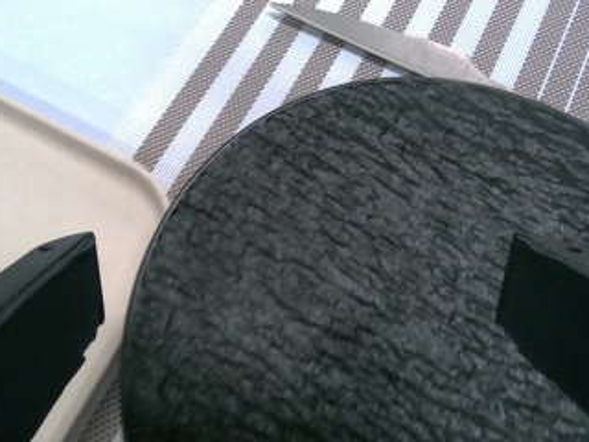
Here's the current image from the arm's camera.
Okay, the knife blade located at x=385, y=50 versus the plate located at x=350, y=267: which one's closer to the camera?
=> The plate.
Okay, the mat located at x=258, y=63 versus point x=153, y=301: which one's closer to the camera?
=> Point x=153, y=301.
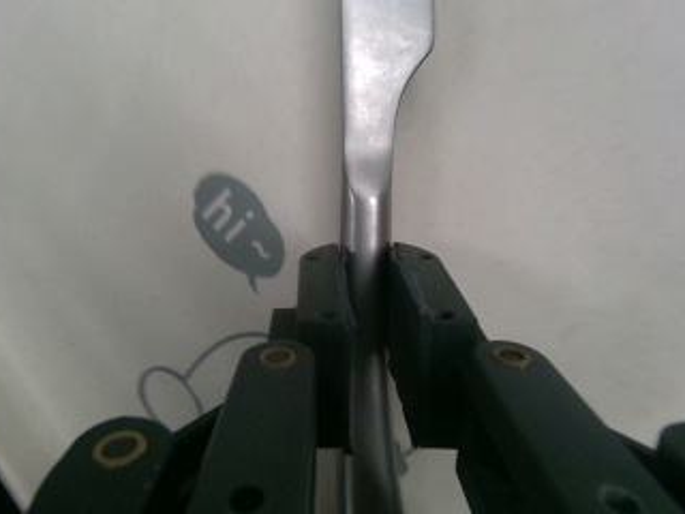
Okay, point x=63, y=195 versus the metal knife located at x=379, y=129: which one's closer to the camera?
=> The metal knife located at x=379, y=129.
Okay, point x=538, y=210 versus point x=367, y=303: which one's closer to the camera?
=> Point x=367, y=303.
